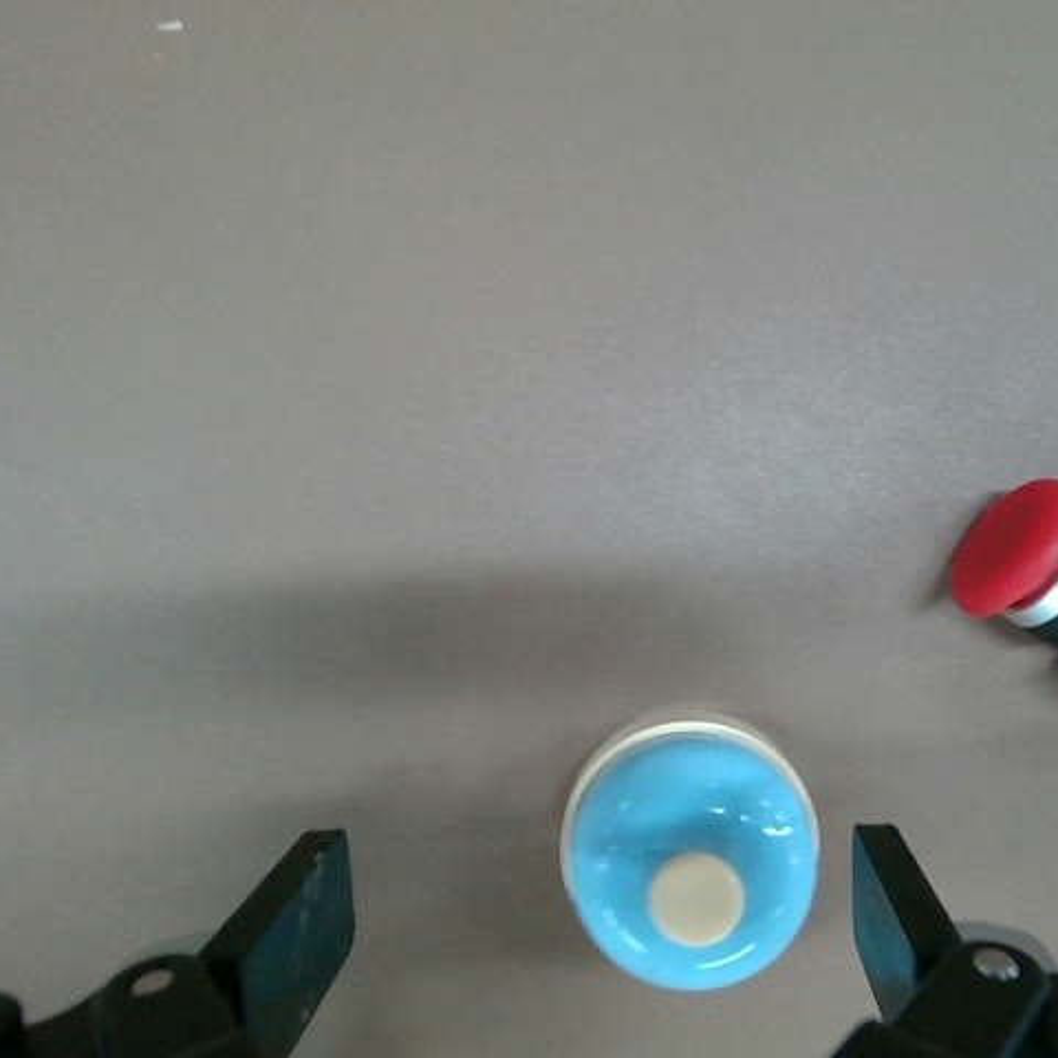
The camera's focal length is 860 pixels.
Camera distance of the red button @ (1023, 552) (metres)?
0.19 m
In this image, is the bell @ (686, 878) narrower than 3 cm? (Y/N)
N
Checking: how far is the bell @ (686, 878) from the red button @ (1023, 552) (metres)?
0.10 m
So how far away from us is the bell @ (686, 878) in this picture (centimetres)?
18 cm
